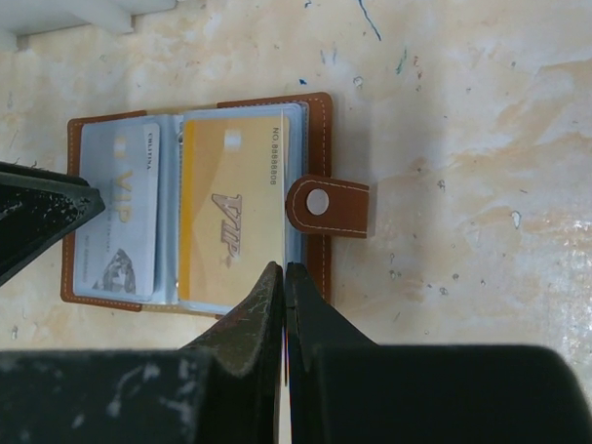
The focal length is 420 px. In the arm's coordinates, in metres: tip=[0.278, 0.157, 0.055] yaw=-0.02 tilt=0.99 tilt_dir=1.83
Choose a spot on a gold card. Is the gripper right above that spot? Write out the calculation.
Gold card: at (231, 220)
Where the gripper would land: (325, 264)
Offset right in the image ≈ -0.041 m
Offset up in the image ≈ 0.019 m
Image right, in the arm's axes = (cos(yaw), sin(yaw)) = (cos(-0.02), sin(-0.02)) = (1.000, -0.020)
Image up, in the arm's axes = (-sin(yaw), cos(yaw)) = (0.020, 1.000)
Move = offset right · image right + offset up · image up = -0.041 · (1.000, -0.020) + 0.019 · (0.020, 1.000) = (-0.041, 0.020) m
Goal = tip + move = (0.278, 0.157) + (-0.041, 0.020) = (0.237, 0.177) m
Length of the move = √((-0.041)² + 0.020²) = 0.046 m
Lined up (within 0.02 m)? 0.046 ≥ 0.02, so no
